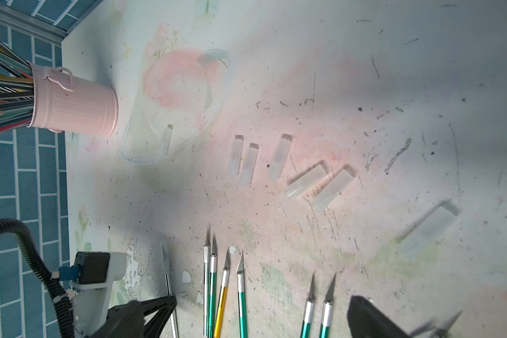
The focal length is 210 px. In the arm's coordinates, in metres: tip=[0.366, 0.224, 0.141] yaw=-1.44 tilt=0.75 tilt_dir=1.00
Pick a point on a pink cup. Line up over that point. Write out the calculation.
Pink cup: pixel (76, 105)
Where the gripper would land: (322, 243)
Gap right in the picture ≈ -0.370 m
Gap up in the picture ≈ 0.170 m
Picture right, in the arm's axes = (cos(yaw), sin(yaw)) = (cos(-1.44), sin(-1.44)) = (0.130, -0.991)
Picture up, in the arm's axes = (-sin(yaw), cos(yaw)) = (0.991, 0.130)
Move = gap right · picture right + gap up · picture up = -0.370 · (0.130, -0.991) + 0.170 · (0.991, 0.130) = (0.120, 0.389) m
Target = tip + move = (0.366, 0.224) + (0.120, 0.389) = (0.486, 0.613) m
Length of the move = √(0.120² + 0.389²) = 0.407 m
Lined up before the move (within 0.02 m)? 0.407 ≥ 0.02, so no
